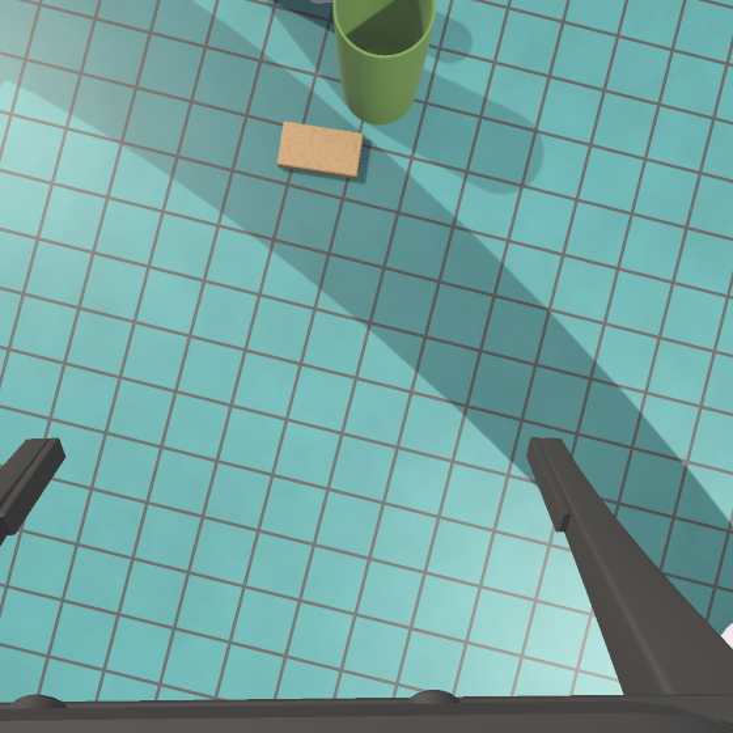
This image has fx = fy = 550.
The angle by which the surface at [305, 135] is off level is 0 degrees.
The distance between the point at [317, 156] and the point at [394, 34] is 9.1 cm.
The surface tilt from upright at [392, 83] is 1 degree.
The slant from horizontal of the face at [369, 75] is 89 degrees.
